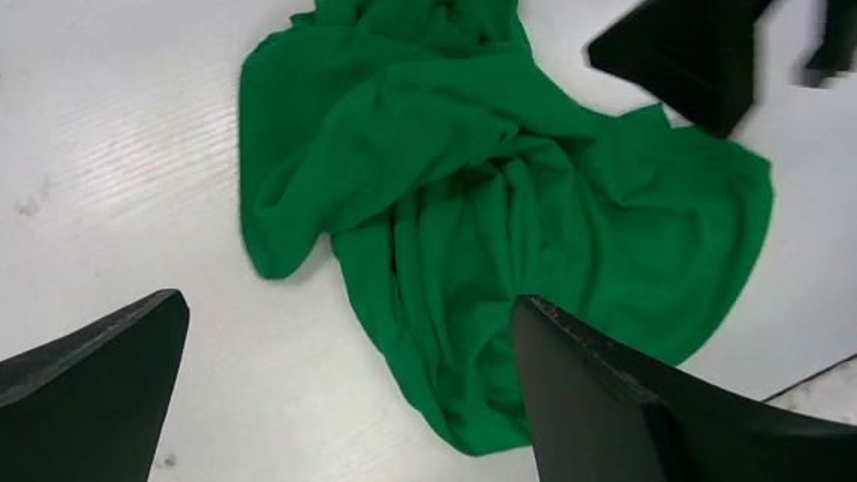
Estimate how much forward motion is left before the fingertips draw level with the large bright green fabric t-shirt @ <405, 130>.
Answer:
That'd be 8.1 in.
What side-to-side motion aligns the claw with the large bright green fabric t-shirt @ <405, 130>?
Answer:
It's 1.1 in to the right.
